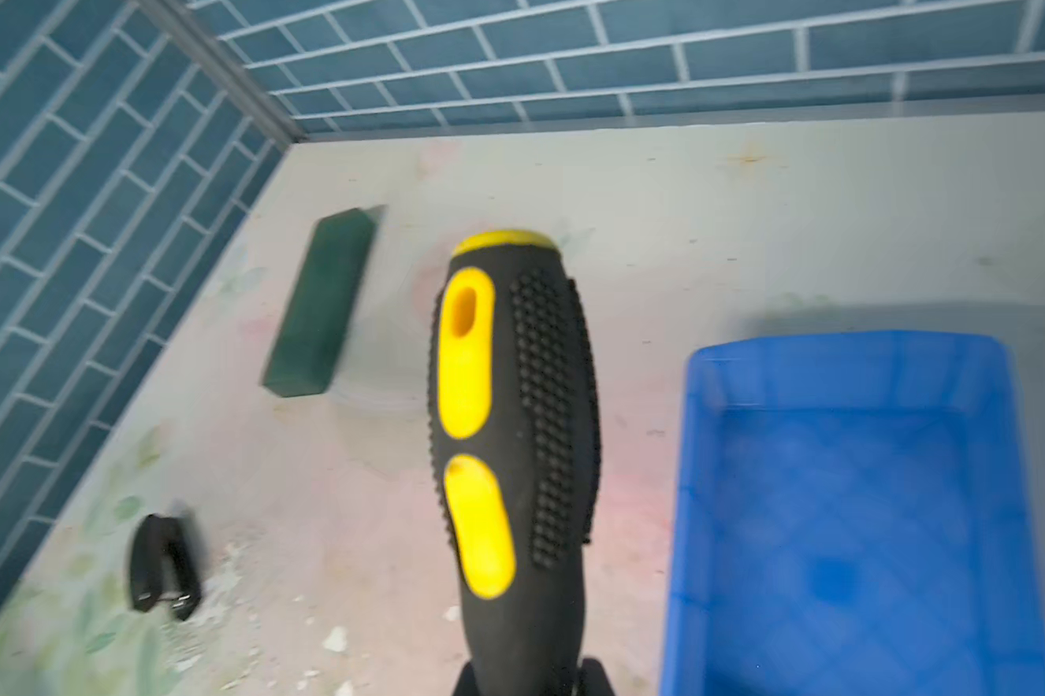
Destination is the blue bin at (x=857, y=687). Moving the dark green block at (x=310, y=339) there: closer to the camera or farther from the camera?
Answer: closer
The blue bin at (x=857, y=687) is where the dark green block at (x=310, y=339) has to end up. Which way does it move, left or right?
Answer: right
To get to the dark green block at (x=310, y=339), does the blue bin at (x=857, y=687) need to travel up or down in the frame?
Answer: up
